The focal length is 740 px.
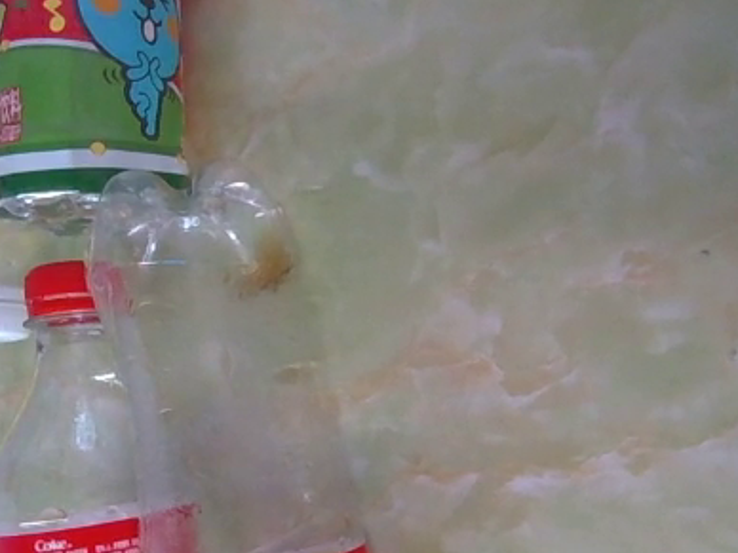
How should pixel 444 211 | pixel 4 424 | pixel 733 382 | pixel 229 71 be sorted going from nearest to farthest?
pixel 733 382, pixel 444 211, pixel 229 71, pixel 4 424

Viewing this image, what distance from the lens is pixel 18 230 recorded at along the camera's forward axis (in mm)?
292

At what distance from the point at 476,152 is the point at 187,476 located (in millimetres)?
127

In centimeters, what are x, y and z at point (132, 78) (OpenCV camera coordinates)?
(-7.3, -6.2, 24.6)

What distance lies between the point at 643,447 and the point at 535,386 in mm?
34

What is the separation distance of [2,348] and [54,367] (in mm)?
103

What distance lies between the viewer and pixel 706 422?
0.579ft

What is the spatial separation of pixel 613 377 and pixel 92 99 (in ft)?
0.57

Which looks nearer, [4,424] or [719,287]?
[719,287]

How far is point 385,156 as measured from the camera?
236 mm

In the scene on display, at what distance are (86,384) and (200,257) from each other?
0.06 m

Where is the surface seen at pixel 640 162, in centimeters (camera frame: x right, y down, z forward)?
(7.2, -3.0, 19.2)

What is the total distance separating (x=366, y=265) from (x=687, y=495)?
0.12 metres

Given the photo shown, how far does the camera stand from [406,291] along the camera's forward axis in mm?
228

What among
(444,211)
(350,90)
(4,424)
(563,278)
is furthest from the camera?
(4,424)

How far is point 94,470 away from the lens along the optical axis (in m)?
0.23

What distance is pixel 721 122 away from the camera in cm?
18.1

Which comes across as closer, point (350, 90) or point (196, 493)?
point (196, 493)

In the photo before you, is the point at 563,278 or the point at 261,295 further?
the point at 261,295

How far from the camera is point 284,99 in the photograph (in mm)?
261

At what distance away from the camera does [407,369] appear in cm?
22.5

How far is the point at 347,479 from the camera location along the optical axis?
23.4 centimetres

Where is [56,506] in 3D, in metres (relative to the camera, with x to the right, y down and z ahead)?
(-0.091, 0.068, 0.222)
